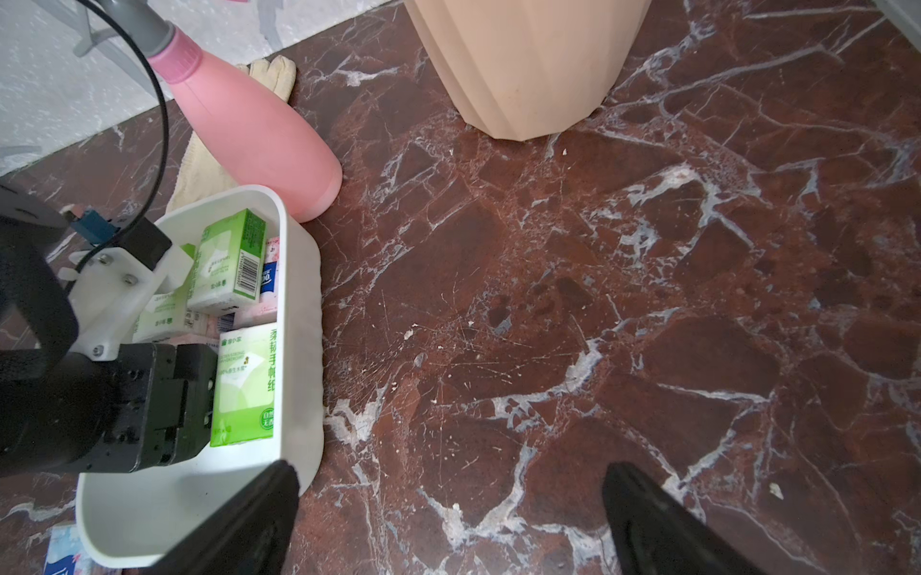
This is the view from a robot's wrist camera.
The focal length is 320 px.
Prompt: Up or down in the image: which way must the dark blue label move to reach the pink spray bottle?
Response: up

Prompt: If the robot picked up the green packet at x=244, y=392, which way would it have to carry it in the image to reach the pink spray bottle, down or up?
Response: up

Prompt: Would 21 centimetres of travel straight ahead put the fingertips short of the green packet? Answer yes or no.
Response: no

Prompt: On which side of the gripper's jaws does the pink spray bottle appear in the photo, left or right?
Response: left

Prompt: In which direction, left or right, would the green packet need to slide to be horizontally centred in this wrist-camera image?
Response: right

